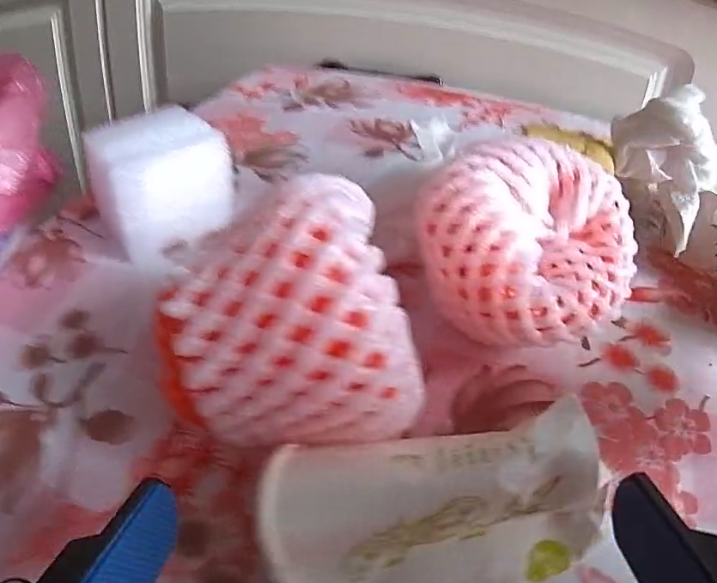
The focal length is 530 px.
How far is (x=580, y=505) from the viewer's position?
12.4 cm

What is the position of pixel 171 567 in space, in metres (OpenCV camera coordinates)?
(-0.059, 0.082, 0.138)

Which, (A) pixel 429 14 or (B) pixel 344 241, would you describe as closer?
(B) pixel 344 241

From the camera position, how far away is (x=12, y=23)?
0.592m

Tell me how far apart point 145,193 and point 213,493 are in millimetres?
145

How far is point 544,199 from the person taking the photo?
0.620 feet

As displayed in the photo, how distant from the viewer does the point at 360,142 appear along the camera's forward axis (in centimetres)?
36.7

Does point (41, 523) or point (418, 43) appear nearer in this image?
point (41, 523)

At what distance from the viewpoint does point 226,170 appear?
0.260 meters

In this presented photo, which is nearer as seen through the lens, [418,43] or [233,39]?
[418,43]

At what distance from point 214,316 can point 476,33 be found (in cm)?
45.5

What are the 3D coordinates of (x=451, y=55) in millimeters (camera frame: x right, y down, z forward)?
(89, -239, 491)

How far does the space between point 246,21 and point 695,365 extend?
54.0 centimetres

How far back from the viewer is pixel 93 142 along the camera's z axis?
245 millimetres

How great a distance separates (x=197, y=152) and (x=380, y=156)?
14.1 centimetres

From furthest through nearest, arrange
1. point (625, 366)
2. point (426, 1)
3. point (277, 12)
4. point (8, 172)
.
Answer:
point (277, 12) → point (426, 1) → point (8, 172) → point (625, 366)

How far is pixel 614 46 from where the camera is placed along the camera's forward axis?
0.429 metres

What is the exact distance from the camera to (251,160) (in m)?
0.339

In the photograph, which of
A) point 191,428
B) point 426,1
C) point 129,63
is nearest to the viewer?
point 191,428

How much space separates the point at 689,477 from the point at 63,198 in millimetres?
369

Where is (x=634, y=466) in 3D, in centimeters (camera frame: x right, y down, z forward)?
(10.2, 6.4, 16.9)

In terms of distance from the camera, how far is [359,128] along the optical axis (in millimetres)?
386

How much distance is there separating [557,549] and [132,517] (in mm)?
110
